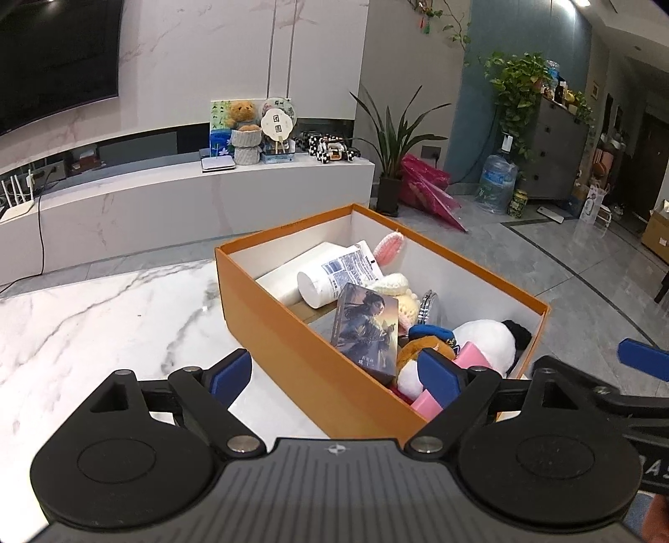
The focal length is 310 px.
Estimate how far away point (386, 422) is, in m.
0.179
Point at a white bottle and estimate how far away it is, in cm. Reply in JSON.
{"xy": [335, 278], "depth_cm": 30.5}
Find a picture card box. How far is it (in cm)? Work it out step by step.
Pixel: (366, 328)
Opposite edges: (333, 327), (397, 340)
Span in the image = √((397 - 333)² + (340 - 327)²) = 65 px
Real span ≈ 5.6 cm
Distance from the camera = focal length · real span / span in the image = 310 · 5.6 / 65 = 26.7 cm
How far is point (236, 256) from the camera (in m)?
0.298
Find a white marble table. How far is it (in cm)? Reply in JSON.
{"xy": [96, 334], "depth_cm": 29.9}
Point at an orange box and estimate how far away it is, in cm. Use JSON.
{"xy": [293, 334], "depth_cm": 22.4}
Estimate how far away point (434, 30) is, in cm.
123.2
